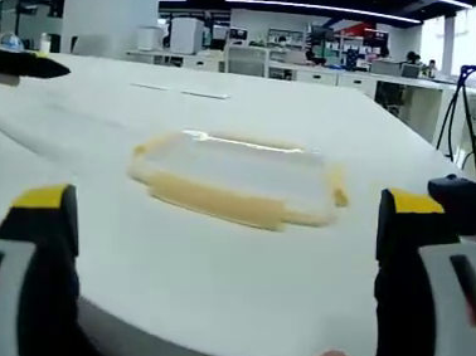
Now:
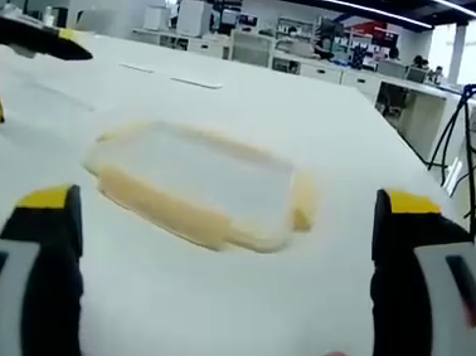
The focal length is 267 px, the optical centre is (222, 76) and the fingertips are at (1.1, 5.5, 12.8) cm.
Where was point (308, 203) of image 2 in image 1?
[344, 184]
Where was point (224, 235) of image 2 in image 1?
[280, 218]
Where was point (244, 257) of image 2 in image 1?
[302, 233]
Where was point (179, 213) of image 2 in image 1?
[231, 204]
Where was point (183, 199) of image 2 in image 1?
[235, 190]
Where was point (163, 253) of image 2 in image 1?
[227, 240]
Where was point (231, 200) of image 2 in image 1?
[276, 189]
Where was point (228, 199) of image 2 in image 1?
[273, 188]
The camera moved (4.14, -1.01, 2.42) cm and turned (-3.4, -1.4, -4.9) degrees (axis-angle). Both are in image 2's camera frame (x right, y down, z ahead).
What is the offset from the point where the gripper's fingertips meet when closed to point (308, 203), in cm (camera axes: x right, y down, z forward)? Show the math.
In image 1: (344, 184)
Lens distortion: too large to triangulate
Depth ≈ 22.1 cm
Right of the camera ≈ 8.1 cm
Down from the camera ≈ 12.0 cm
From the fingertips = (right, down, depth) − fingertips = (8.1, 12.0, 22.1) − (1.1, 5.5, 12.8) = (7.0, 6.5, 9.3) cm
If I closed now, would that point be between the fingertips? no
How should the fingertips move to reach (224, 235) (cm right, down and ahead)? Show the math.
In image 1: (280, 218)
Lens distortion: too large to triangulate
Depth ≈ 16.4 cm
Right of the camera ≈ 0.1 cm
Down from the camera ≈ 11.3 cm
From the fingertips = (right, down, depth) − fingertips = (0.1, 11.3, 16.4) − (1.1, 5.5, 12.8) = (-1.0, 5.8, 3.6) cm
If I closed now, would that point be between the fingertips? no
